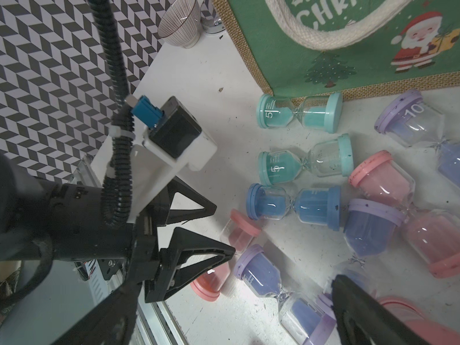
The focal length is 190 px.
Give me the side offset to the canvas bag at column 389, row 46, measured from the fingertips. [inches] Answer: Probably 6.1 inches right.
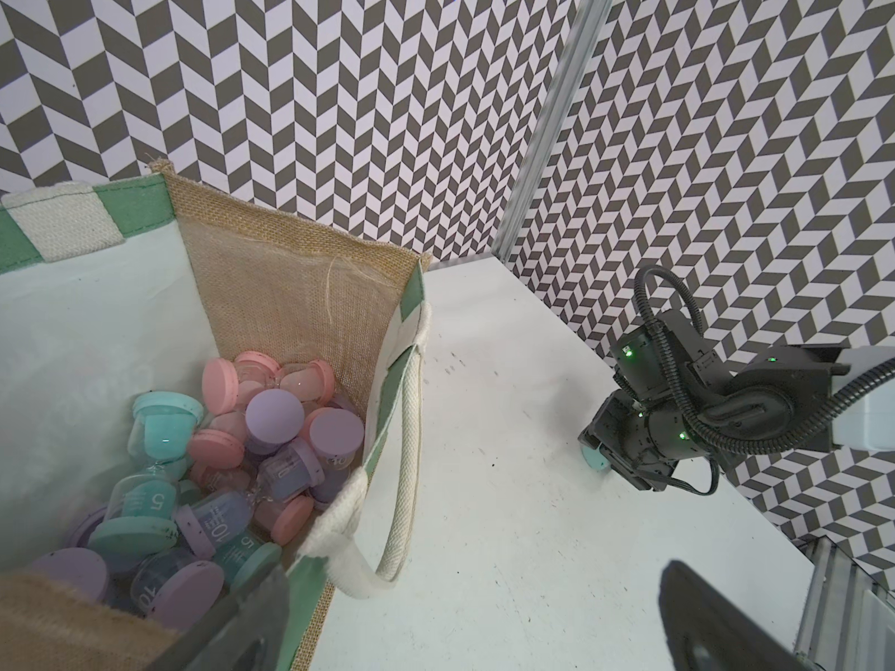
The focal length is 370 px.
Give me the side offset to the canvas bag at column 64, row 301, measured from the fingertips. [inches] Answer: Probably 9.3 inches left.
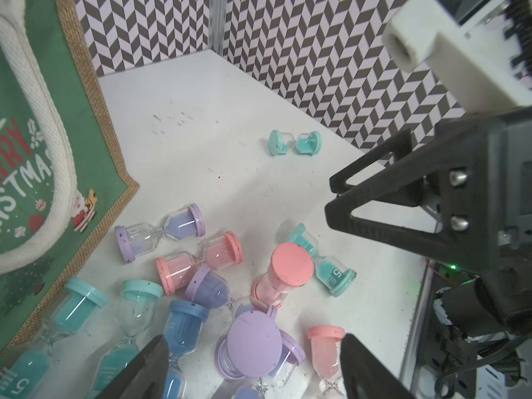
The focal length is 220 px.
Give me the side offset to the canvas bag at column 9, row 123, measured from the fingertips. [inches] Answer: Probably 6.3 inches left.
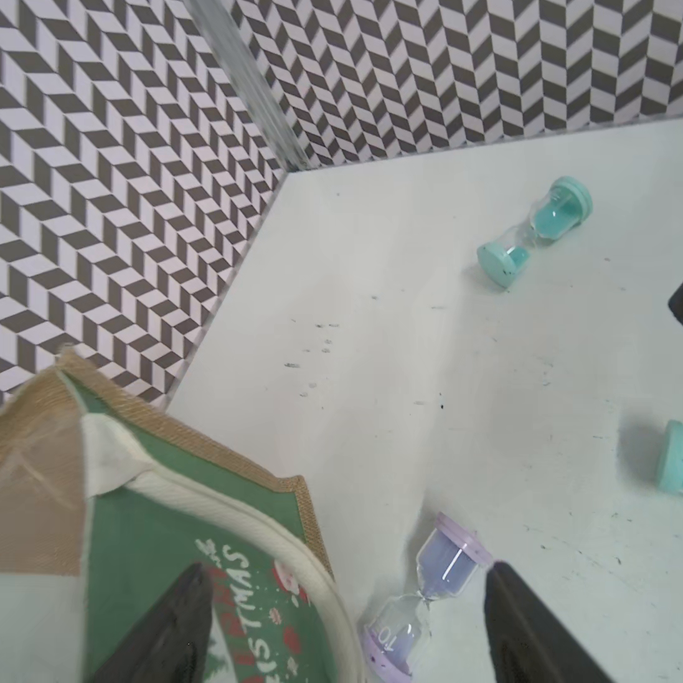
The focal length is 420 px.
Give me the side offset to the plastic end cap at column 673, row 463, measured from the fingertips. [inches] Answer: Probably 8.5 inches right.
